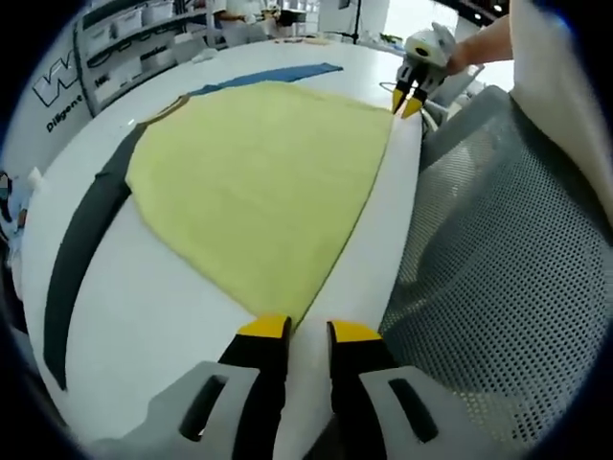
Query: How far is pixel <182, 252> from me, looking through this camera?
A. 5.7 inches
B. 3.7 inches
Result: A
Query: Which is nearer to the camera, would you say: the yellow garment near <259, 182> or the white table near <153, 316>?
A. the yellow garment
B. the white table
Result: B
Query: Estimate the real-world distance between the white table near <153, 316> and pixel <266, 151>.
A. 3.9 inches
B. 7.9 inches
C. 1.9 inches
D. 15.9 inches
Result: B
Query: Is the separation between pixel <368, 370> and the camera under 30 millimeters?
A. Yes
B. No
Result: B
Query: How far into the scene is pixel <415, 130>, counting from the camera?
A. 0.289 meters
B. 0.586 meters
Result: A
